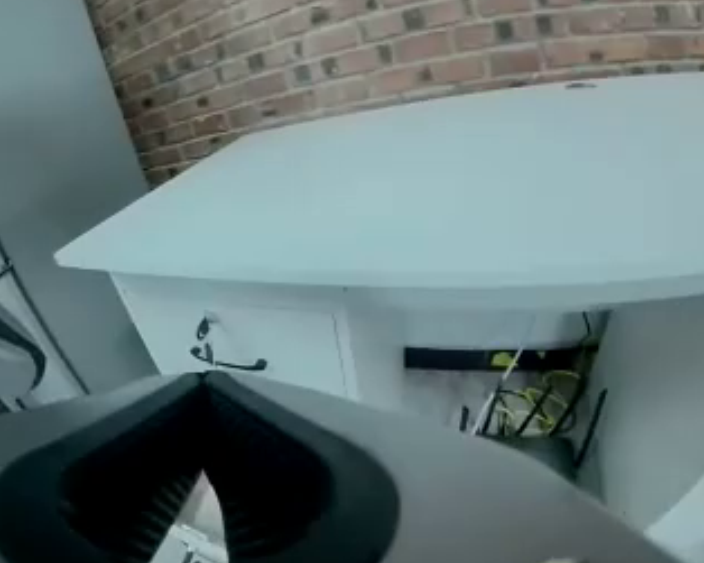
What's the distance to the point at (160, 41) from the camera position? Roughly is fine.
Answer: ~0.63 metres
What distance separates the point at (366, 50) from the camera? Roughly is fine.
Answer: ~0.64 metres
Which has more distance from the camera: the point at (261, 281) or the point at (445, 420)?
Answer: The point at (445, 420)
From the camera's viewpoint, is the point at (115, 259) closer in than the point at (167, 227)? True or false?
Answer: True
Need depth of the point at (106, 256) from the camera. Roughly is fine.
Answer: ~0.30 metres
